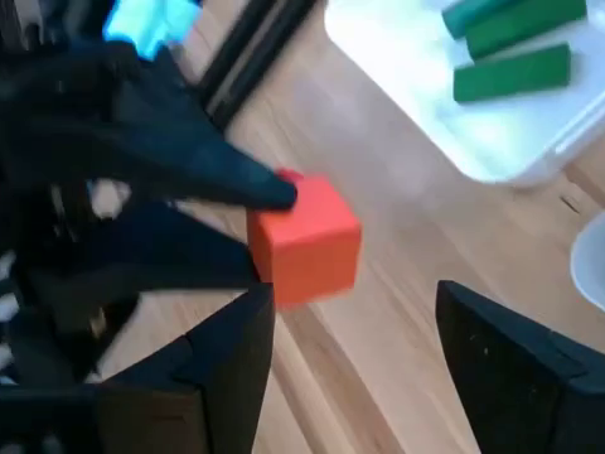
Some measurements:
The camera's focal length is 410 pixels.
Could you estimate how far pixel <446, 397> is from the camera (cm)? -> about 29.8 centimeters
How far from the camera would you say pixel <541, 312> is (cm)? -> about 26.5 centimeters
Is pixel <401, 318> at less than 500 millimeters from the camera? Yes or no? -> yes
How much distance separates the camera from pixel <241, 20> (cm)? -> about 45.8 centimeters
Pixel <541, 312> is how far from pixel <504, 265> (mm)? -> about 38 millimeters
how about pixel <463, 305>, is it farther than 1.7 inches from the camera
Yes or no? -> yes
